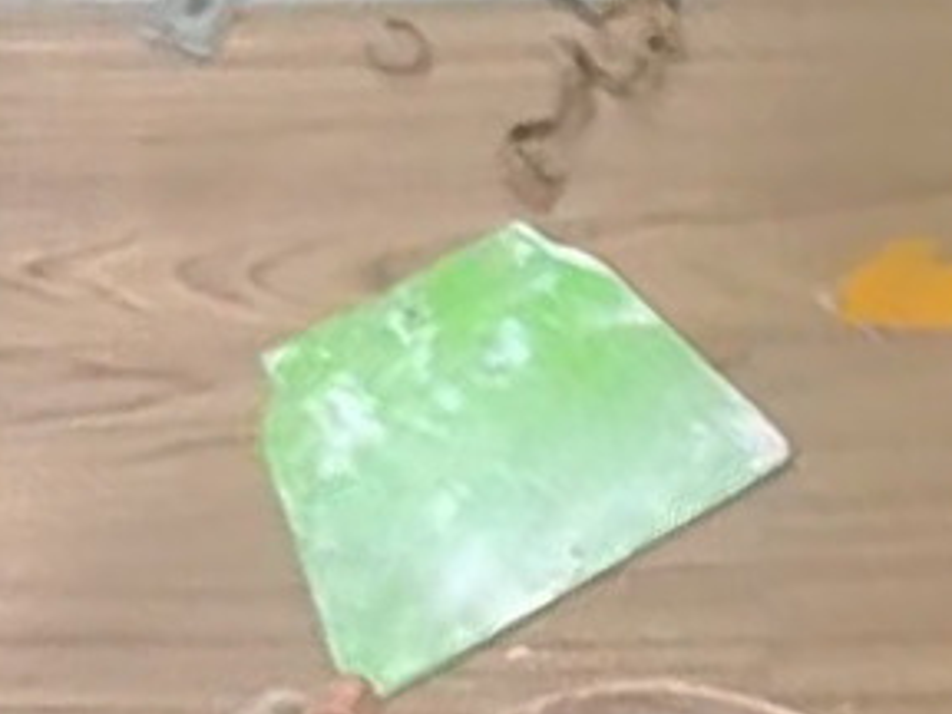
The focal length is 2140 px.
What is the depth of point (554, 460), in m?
0.746
